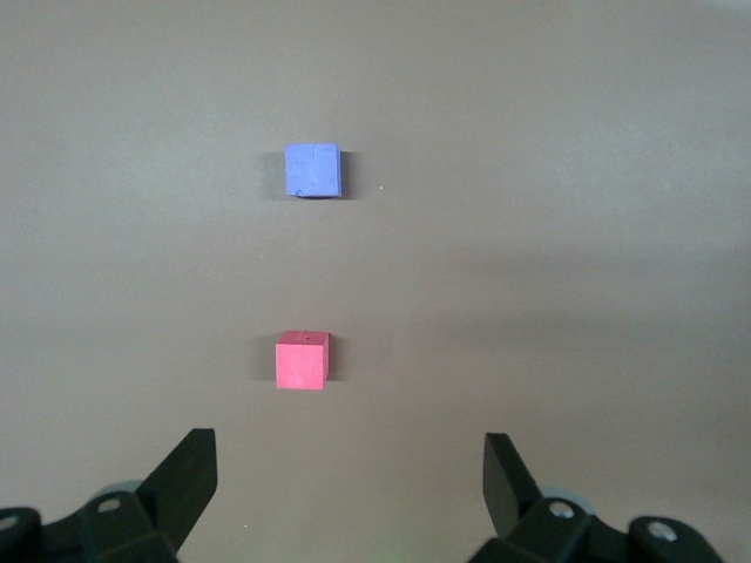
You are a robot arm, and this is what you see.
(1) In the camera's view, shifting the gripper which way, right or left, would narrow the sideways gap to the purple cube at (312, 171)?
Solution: left
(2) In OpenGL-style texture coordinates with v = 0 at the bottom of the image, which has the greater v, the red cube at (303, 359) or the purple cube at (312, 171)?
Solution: the purple cube
